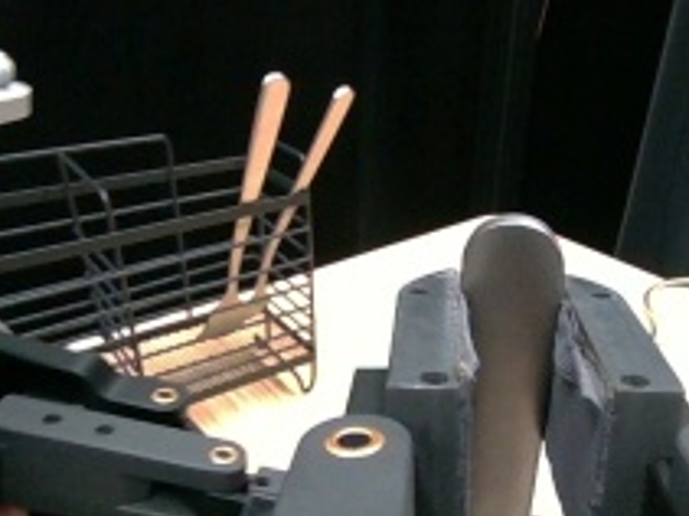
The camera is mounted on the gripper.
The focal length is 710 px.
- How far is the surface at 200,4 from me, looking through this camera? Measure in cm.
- The surface at 200,4 sits about 110.6 centimetres away.
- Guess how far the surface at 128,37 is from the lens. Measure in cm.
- 106.2 centimetres, roughly.
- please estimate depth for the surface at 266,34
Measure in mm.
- That's 1182 millimetres.
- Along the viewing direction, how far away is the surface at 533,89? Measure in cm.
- 151.8 centimetres, roughly.
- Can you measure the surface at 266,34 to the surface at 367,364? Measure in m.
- 0.836 metres
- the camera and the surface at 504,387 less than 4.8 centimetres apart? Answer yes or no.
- no
